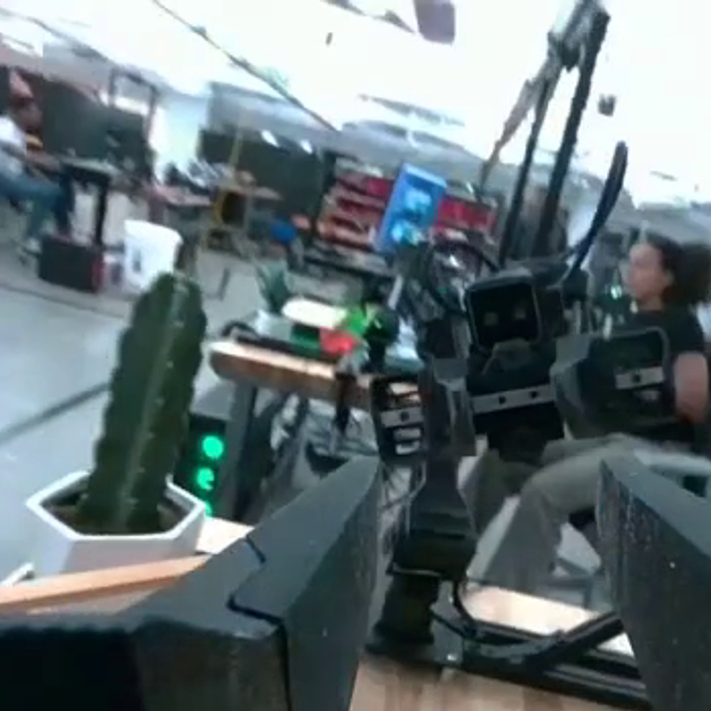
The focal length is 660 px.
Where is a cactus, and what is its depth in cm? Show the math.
Position in the image: (159, 347)
Edges: (110, 397), (185, 414)
Apparent size = sqrt((185 - 110)^2 + (414 - 397)^2) = 77 px
Actual size: about 6.3 cm
Distance = focal length * actual size / apparent size = 660 * 6.3 / 77 = 54.0 cm
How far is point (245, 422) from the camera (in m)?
1.926
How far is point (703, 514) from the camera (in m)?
0.082
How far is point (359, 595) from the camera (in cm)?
8.8
